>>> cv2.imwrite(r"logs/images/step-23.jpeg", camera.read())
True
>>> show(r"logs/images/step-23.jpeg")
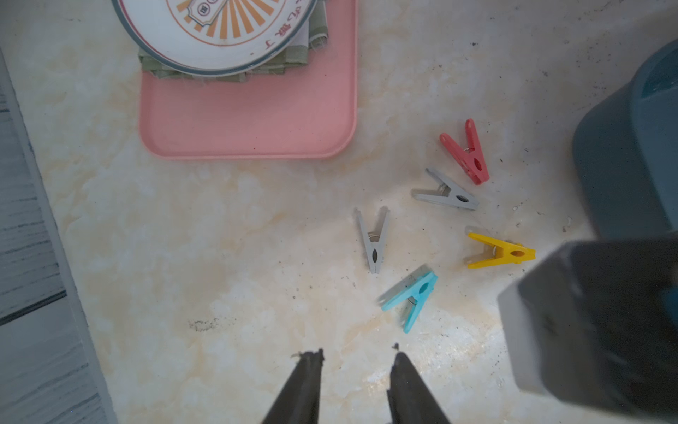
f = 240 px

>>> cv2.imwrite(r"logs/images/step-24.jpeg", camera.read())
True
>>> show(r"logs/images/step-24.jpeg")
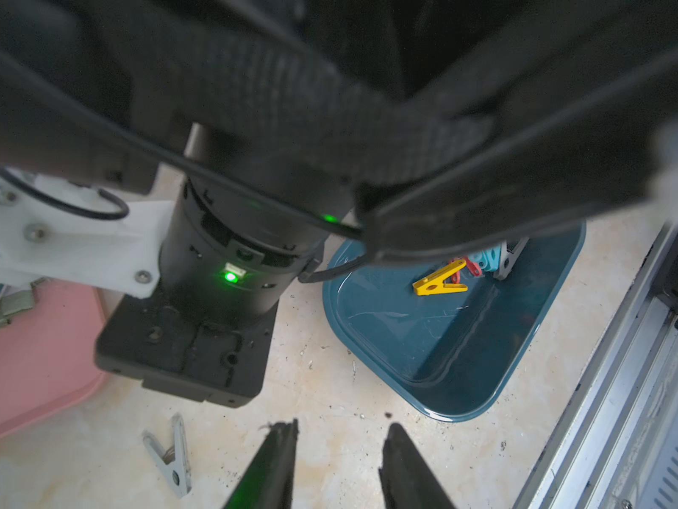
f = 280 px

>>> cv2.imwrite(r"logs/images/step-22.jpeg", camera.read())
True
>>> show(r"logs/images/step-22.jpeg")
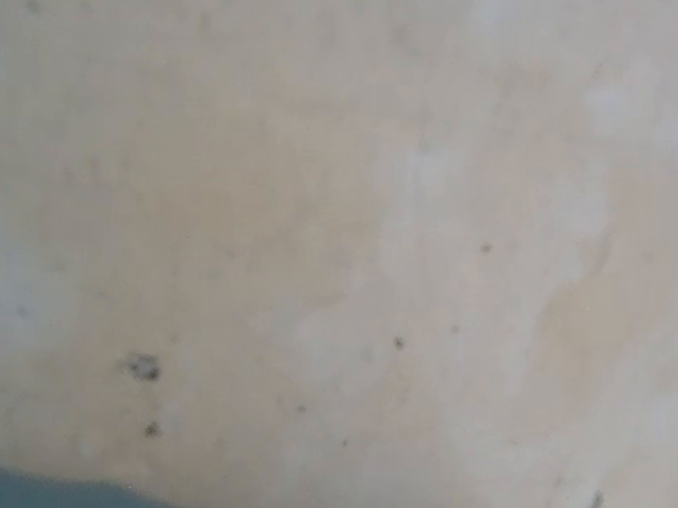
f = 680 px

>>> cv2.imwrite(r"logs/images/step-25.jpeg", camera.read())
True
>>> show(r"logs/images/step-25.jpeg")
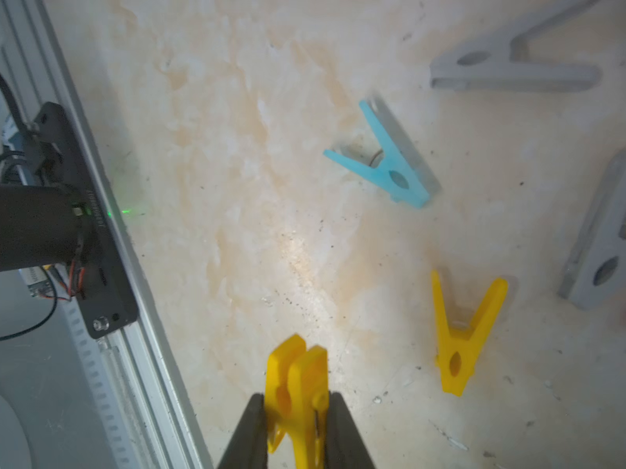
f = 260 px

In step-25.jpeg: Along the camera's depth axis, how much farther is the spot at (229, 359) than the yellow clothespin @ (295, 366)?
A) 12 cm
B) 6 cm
A
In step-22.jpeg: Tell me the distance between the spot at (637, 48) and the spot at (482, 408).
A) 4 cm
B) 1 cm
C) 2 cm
A
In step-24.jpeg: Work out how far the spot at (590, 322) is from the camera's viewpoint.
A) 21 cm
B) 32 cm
B
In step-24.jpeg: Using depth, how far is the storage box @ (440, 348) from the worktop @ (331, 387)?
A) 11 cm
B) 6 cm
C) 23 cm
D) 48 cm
A
